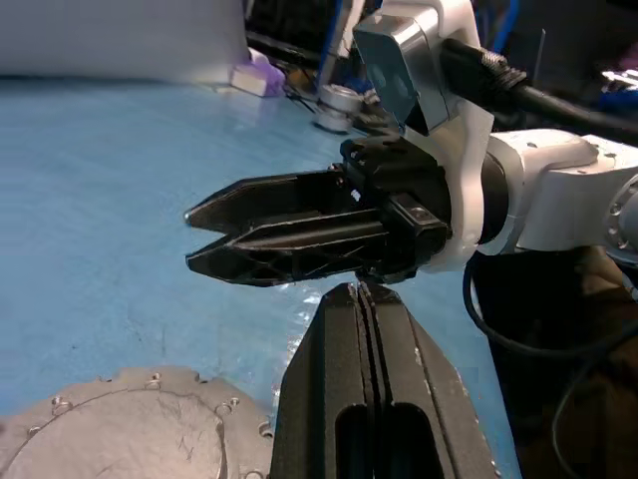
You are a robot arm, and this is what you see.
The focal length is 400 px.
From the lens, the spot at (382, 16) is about 5.2 inches away.
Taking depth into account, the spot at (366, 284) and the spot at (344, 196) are 3.3 inches apart.
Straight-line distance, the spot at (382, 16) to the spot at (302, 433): 5.1 inches.
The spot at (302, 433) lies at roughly 2.4 inches from the camera.
